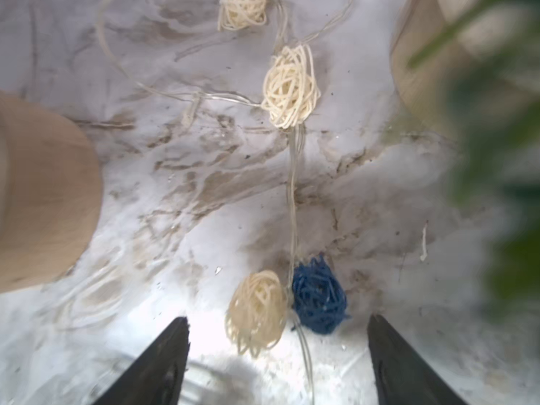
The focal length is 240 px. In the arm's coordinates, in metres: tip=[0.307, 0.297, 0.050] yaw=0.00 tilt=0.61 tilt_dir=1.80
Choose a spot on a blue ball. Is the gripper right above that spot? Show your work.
Blue ball: pixel (317, 299)
Going straight down, the gripper lands at: (286, 312)
Gap right in the image ≈ 0.014 m
Gap up in the image ≈ 0.006 m
Image right, in the arm's axes = (cos(yaw), sin(yaw)) = (cos(0.00), sin(0.00)) = (1.000, 0.000)
Image up, in the arm's axes = (-sin(yaw), cos(yaw)) = (0.000, 1.000)
Move = gap right · image right + gap up · image up = 0.014 · (1.000, 0.000) + 0.006 · (0.000, 1.000) = (0.014, 0.006) m
Goal = tip + move = (0.307, 0.297) + (0.014, 0.006) = (0.321, 0.303) m
Length of the move = √(0.014² + 0.006²) = 0.015 m
Lined up (within 0.02 m)? 0.015 < 0.02, so yes
